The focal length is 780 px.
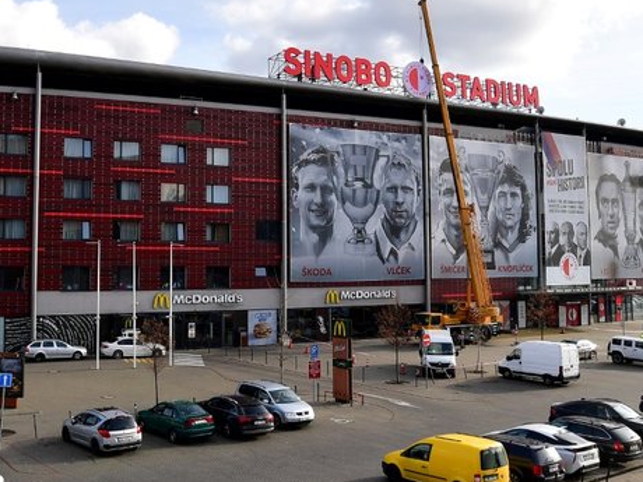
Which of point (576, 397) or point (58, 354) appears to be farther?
point (58, 354)

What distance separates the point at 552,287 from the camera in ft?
265

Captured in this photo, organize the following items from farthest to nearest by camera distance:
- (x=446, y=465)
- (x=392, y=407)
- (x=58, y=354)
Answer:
(x=58, y=354)
(x=392, y=407)
(x=446, y=465)

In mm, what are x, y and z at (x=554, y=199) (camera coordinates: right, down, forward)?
(22061, -4303, 81947)

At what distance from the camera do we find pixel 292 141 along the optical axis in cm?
6466

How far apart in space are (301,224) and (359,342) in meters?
10.8

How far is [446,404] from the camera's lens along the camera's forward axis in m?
40.2

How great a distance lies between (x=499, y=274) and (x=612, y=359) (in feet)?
63.8

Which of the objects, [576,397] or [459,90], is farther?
[459,90]

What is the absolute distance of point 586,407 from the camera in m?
33.4

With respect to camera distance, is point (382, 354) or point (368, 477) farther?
point (382, 354)

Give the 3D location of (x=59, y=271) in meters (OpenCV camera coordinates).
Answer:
(-18.78, 2.30, 54.47)

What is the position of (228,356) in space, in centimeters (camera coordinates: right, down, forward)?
(-674, 827, 5664)

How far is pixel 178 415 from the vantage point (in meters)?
29.0

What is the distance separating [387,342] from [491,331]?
998cm

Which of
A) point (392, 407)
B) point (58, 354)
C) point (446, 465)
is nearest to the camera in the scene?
point (446, 465)

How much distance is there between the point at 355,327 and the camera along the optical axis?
229 feet

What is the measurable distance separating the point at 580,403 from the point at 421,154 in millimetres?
41094

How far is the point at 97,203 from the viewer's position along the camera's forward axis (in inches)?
2200

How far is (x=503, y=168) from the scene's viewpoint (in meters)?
78.8

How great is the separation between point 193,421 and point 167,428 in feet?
3.80

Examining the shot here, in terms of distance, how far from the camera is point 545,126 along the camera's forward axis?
8400 cm

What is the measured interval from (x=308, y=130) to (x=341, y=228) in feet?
28.5
